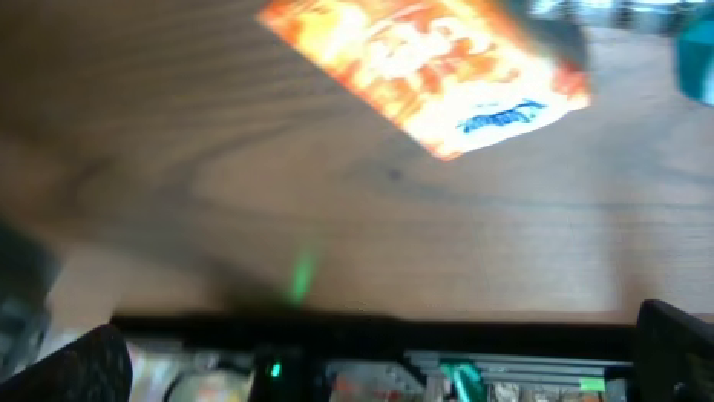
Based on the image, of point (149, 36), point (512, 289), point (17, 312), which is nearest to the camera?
point (149, 36)

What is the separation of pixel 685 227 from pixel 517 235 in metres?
0.068

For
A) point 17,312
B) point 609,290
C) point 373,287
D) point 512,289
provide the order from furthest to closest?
point 17,312 > point 373,287 > point 512,289 > point 609,290

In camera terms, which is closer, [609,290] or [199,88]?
[199,88]

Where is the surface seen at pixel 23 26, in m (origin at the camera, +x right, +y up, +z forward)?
(-0.126, 0.066, 0.185)

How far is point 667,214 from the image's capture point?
0.197 meters

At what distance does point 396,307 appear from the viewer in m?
0.337

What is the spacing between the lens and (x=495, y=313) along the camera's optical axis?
0.313m

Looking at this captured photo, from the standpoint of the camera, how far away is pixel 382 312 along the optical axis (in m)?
0.349

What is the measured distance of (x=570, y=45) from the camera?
0.369ft

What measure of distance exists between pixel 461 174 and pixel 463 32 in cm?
9.9

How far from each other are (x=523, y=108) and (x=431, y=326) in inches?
10.00

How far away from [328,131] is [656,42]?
0.116 metres

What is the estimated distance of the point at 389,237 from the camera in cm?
26.0

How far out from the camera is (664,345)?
0.081 meters

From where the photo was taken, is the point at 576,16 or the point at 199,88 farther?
the point at 199,88

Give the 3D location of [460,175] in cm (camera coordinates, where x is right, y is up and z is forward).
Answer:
(4.3, 1.1, 20.4)

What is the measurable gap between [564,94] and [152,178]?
8.37 inches

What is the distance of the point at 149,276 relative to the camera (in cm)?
38.8

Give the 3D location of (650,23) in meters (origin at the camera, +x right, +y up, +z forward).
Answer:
(0.059, 0.035, 0.095)

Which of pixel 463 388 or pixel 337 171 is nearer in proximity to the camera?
pixel 337 171

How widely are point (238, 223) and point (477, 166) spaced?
14.5 cm

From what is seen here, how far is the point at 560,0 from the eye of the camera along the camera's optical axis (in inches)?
3.70
